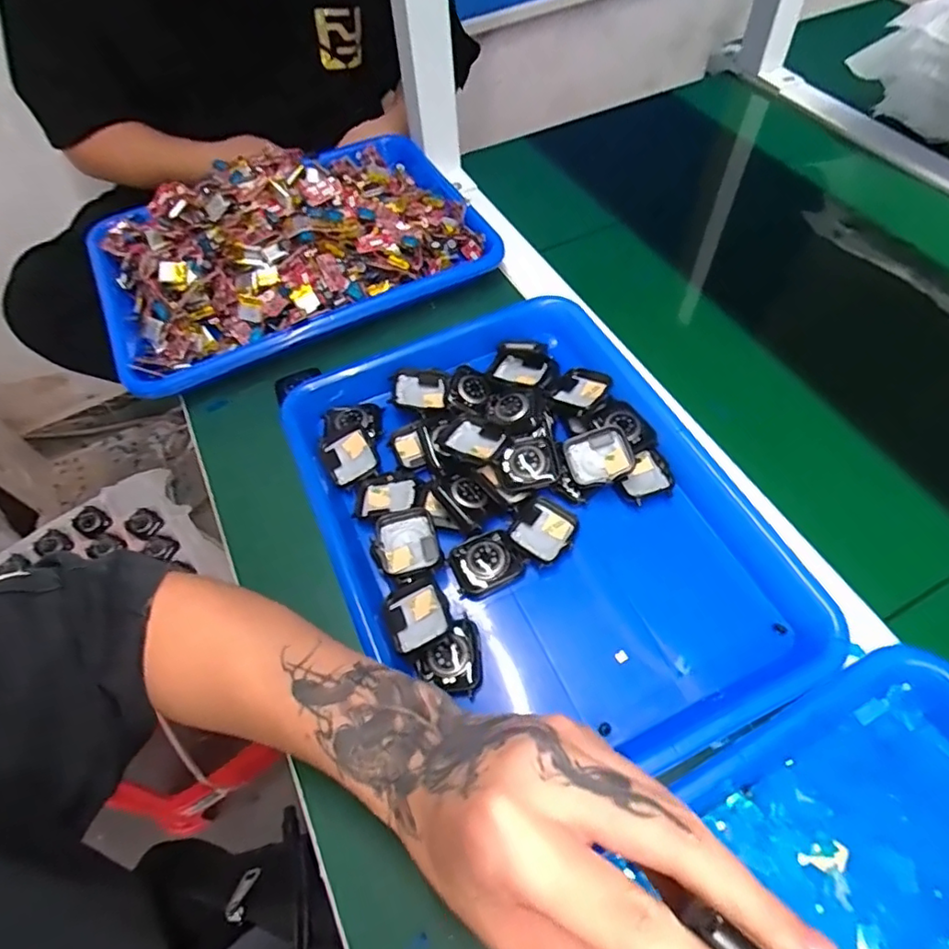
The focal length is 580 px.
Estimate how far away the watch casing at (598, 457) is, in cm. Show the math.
Endpoints: (568, 468), (630, 447)
Physical span ≈ 4.5 cm
Apparent span = √((630 - 568)² + (468 - 447)²) = 65 px
Depth = focal length · physical span / apparent span = 580 · 4.5 / 65 = 40.2 cm
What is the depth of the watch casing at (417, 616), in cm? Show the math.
Endpoints: (388, 630), (447, 600)
Physical span ≈ 4.0 cm
Apparent span = √((447 - 388)² + (630 - 600)²) = 66 px
Depth = focal length · physical span / apparent span = 580 · 4.0 / 66 = 35.2 cm
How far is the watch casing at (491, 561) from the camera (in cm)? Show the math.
Endpoints: (457, 582), (517, 550)
Physical span ≈ 4.4 cm
Apparent span = √((517 - 457)² + (582 - 550)²) = 68 px
Depth = focal length · physical span / apparent span = 580 · 4.4 / 68 = 37.5 cm
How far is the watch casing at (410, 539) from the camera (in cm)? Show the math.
Endpoints: (371, 552), (437, 536)
Physical span ≈ 4.3 cm
Apparent span = √((437 - 371)² + (552 - 536)²) = 68 px
Depth = focal length · physical span / apparent span = 580 · 4.3 / 68 = 36.7 cm
